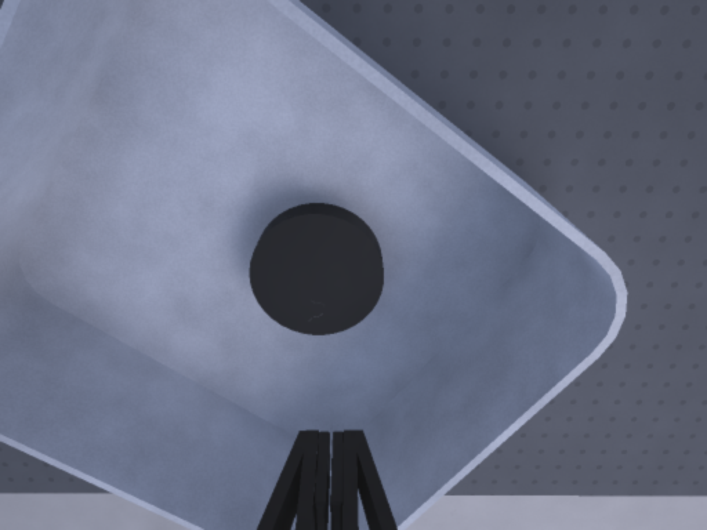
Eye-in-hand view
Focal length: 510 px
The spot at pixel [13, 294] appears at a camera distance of 20.5 centimetres.
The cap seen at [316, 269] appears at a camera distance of 19.7 centimetres.
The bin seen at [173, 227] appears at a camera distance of 20.5 centimetres.
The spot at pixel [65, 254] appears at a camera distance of 21.0 centimetres.
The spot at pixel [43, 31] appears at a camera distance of 12.9 centimetres.
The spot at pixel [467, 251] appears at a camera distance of 20.9 centimetres.
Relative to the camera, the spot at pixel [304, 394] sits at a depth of 23.9 centimetres.
